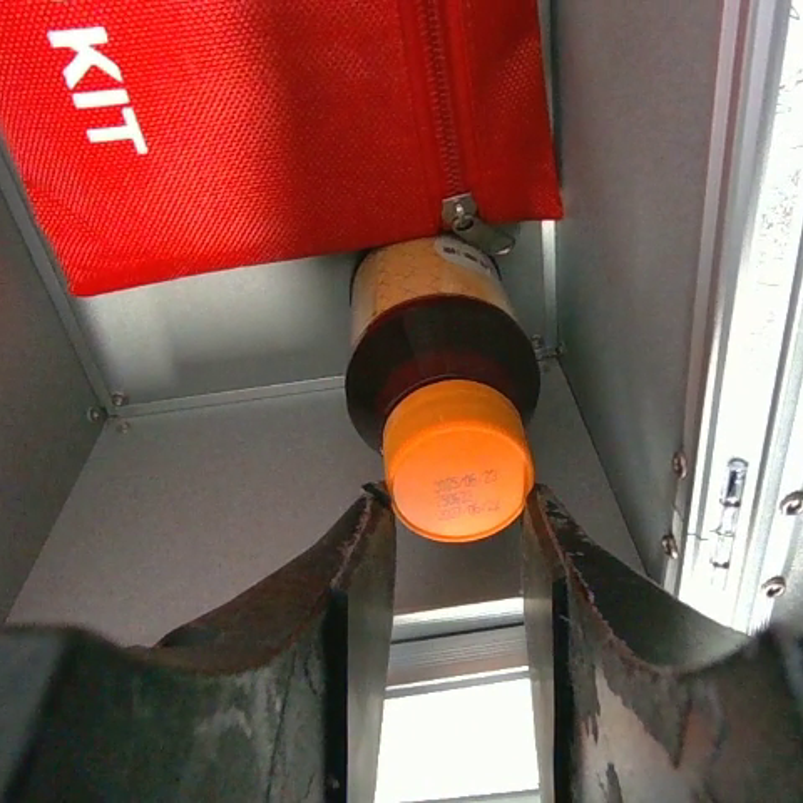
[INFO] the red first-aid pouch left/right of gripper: Left
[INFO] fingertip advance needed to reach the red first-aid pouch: 3 inches
